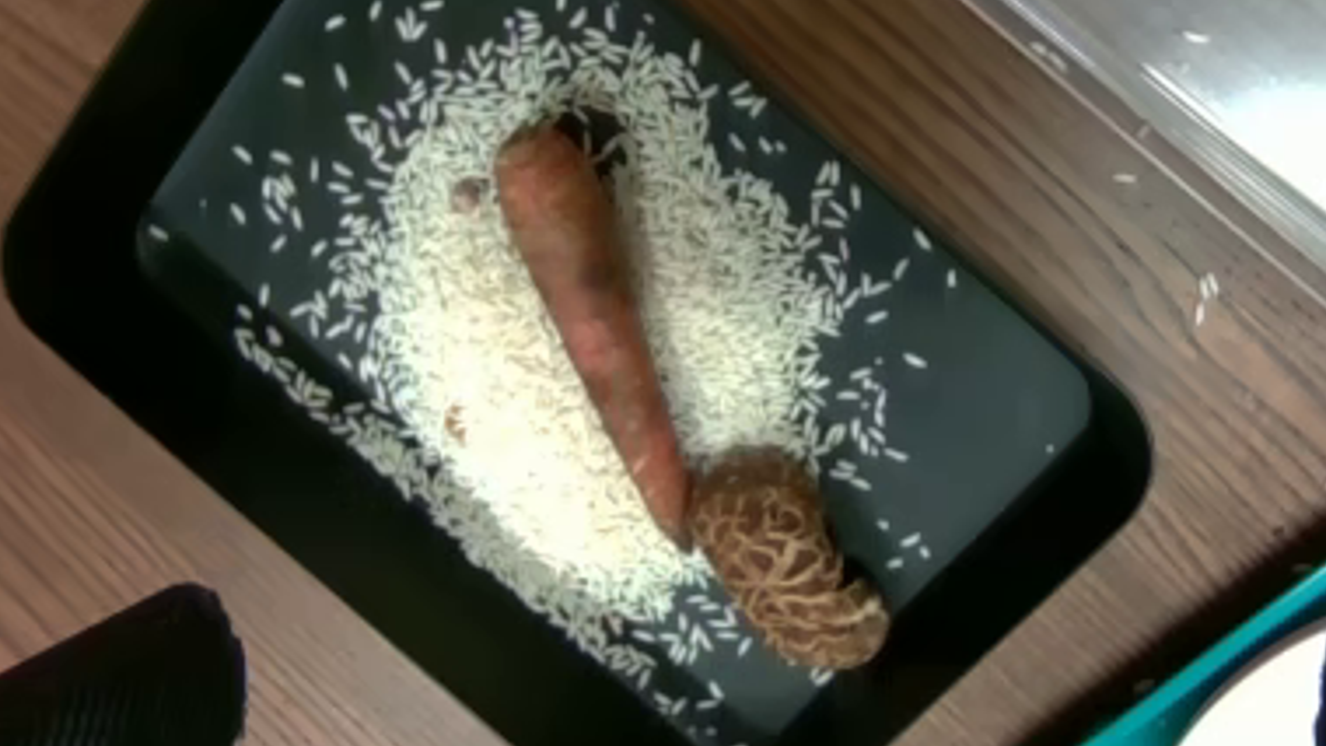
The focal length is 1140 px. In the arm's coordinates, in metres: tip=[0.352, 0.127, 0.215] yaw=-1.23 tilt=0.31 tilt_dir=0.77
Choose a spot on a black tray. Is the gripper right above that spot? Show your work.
Black tray: pixel (187, 215)
Going straight down, the gripper lands at: (886, 238)
Offset right in the picture ≈ -0.209 m
Offset up in the picture ≈ -0.001 m
Picture right, in the arm's axes = (cos(yaw), sin(yaw)) = (cos(-1.23), sin(-1.23)) = (0.334, -0.942)
Picture up, in the arm's axes = (-sin(yaw), cos(yaw)) = (0.942, 0.334)
Move = offset right × picture right + offset up × picture up = -0.209 × (0.334, -0.942) + (-0.001) × (0.942, 0.334) = (-0.071, 0.197) m
Goal = tip + move = (0.352, 0.127) + (-0.071, 0.197) = (0.281, 0.324) m
Distance to move = √((-0.071)² + 0.197²) = 0.209 m
Lined up (within 0.02 m)? 0.209 ≥ 0.02, so no
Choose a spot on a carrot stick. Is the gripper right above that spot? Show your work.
Carrot stick: pixel (593, 316)
Going straight down, the gripper lands at: (886, 238)
Offset right in the picture ≈ -0.076 m
Offset up in the picture ≈ -0.021 m
Picture right, in the arm's axes = (cos(yaw), sin(yaw)) = (cos(-1.23), sin(-1.23)) = (0.334, -0.942)
Picture up, in the arm's axes = (-sin(yaw), cos(yaw)) = (0.942, 0.334)
Move = offset right × picture right + offset up × picture up = -0.076 × (0.334, -0.942) + (-0.021) × (0.942, 0.334) = (-0.045, 0.065) m
Goal = tip + move = (0.352, 0.127) + (-0.045, 0.065) = (0.307, 0.192) m
Distance to move = √((-0.045)² + 0.065²) = 0.079 m
Lined up (within 0.02 m)? 0.079 ≥ 0.02, so no
